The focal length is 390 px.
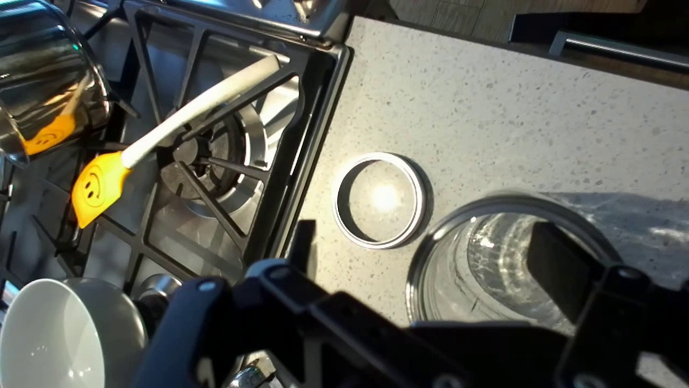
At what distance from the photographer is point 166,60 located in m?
0.48

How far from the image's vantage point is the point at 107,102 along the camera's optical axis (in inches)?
18.02

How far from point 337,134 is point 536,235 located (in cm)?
25.8

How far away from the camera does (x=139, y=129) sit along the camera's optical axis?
1.566 ft

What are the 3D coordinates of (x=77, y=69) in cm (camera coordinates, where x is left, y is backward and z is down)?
(29.5, -43.2, -13.8)

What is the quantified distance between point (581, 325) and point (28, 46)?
0.52 metres

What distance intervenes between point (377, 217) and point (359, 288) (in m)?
0.07

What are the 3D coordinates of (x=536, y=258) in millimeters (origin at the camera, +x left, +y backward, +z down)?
(-74, -154, 25)

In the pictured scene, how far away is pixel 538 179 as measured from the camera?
0.31 meters

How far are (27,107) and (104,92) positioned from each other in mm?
75

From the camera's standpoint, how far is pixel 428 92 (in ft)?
1.14

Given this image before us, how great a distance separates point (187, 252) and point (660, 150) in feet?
1.62

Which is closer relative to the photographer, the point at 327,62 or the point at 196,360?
the point at 196,360

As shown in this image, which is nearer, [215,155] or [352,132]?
[352,132]

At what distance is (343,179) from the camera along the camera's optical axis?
36.9 cm

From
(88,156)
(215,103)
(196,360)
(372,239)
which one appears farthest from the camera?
(88,156)

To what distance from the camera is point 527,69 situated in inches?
12.42

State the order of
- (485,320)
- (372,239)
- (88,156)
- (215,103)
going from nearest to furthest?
(485,320) < (372,239) < (215,103) < (88,156)

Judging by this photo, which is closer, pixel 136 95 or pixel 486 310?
pixel 486 310

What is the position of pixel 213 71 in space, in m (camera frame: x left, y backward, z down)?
(0.147, -0.436, -0.137)

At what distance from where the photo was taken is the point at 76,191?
1.573 feet

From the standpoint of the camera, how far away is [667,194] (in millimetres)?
276

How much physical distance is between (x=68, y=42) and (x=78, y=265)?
278 mm
